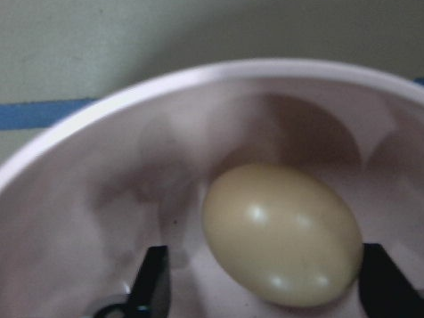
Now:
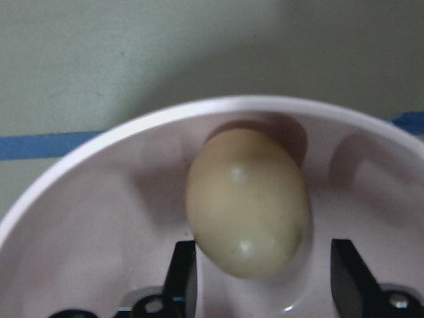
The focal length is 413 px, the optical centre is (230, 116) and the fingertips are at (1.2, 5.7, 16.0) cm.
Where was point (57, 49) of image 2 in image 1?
[27, 6]
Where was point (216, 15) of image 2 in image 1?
out of view
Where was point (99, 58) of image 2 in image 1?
[75, 16]
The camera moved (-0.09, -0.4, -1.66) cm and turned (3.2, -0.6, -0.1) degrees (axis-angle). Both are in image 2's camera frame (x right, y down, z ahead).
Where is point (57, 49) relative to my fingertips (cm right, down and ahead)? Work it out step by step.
In image 1: (27, 6)
Lens distortion: small
With the camera's turn undone = (27, 6) rotated by (-3.2, 0.6, 0.1) degrees = (35, 31)
Parallax in x = 35 - 57 = -22 px
Pixels from centre = 35 - 230 = -195 px
Depth = (focal length × move right - pixels from centre × move ahead) / parallax = (413 × (-0.09) - (-195) × (-1.66)) / (-22) = (-37.17 - 323.7) / (-22) = -360.87 / (-22) = 16.4 cm
Right of the camera = (x - centre x) × depth / focal length = (57 - 230) × 16.4 / 413 = -6.9 cm
Down from the camera = (y - centre y) × depth / focal length = (49 - 116) × 16.4 / 413 = -2.7 cm
Offset = (right, down, depth) - fingertips = (-6.9, -2.7, 16.4) - (1.2, 5.7, 16.0) = (-8.1, -8.4, 0.4) cm
Is that point where the fingertips would close? no
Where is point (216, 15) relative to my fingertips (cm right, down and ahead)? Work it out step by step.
In image 1: out of view, so can't triangulate
Depth ≈ 15.9 cm
Right of the camera = (x - centre x) × depth / focal length = (216 - 230) × 15.9 / 413 = -0.5 cm
Down from the camera = (y - centre y) × depth / focal length = (15 - 116) × 15.9 / 413 = -3.9 cm
Offset = (right, down, depth) - fingertips = (-0.5, -3.9, 15.9) - (1.2, 5.7, 16.0) = (-1.7, -9.6, -0.1) cm
Is that point where the fingertips would close? no
